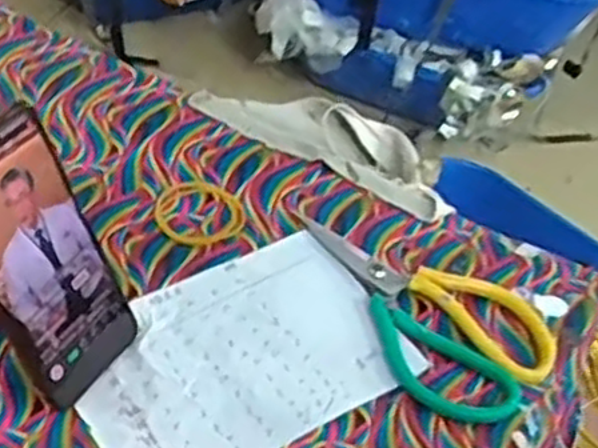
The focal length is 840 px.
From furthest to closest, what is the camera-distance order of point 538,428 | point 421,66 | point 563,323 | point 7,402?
point 421,66
point 563,323
point 538,428
point 7,402

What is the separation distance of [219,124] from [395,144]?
0.608ft

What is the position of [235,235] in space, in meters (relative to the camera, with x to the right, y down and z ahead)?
(-0.044, 0.008, 0.580)

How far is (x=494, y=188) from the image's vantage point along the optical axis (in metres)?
1.484

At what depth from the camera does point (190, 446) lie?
0.472m

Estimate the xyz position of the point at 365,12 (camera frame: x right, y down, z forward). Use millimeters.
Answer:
(120, -404, 1721)

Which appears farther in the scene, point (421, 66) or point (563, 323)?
point (421, 66)

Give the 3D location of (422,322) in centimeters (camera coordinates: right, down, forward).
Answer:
(8.2, 6.7, 58.2)

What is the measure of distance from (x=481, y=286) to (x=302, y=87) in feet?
4.811

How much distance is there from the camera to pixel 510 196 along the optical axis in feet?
4.923

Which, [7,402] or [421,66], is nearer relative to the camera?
[7,402]

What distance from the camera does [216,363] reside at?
0.513 m

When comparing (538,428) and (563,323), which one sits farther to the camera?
(563,323)

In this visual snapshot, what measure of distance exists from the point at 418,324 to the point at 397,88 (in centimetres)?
125.0

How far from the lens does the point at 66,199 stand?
0.451 m

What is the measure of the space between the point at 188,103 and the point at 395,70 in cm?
114.6

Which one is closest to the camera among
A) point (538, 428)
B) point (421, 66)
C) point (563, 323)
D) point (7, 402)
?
point (7, 402)

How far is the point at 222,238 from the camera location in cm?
57.9

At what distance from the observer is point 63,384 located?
0.461 m

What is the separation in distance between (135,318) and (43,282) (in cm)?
8.8

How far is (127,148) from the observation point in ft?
2.042

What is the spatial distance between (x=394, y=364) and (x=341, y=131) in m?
0.283

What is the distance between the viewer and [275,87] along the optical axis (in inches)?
78.95
